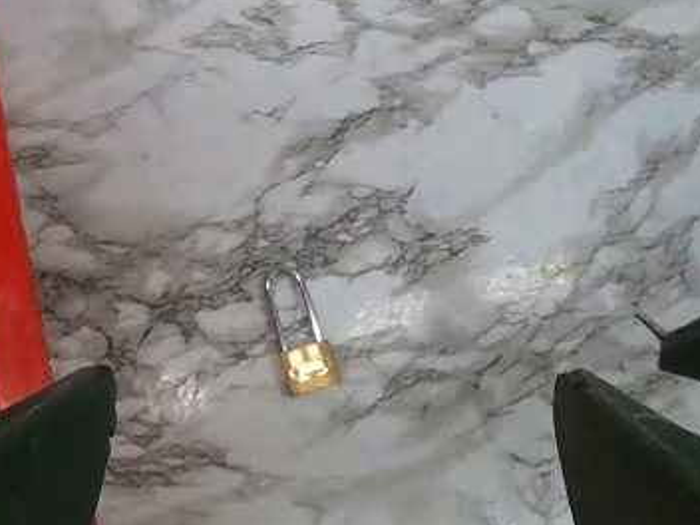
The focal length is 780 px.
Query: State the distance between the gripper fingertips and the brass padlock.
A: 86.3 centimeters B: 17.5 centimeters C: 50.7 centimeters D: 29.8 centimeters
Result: D
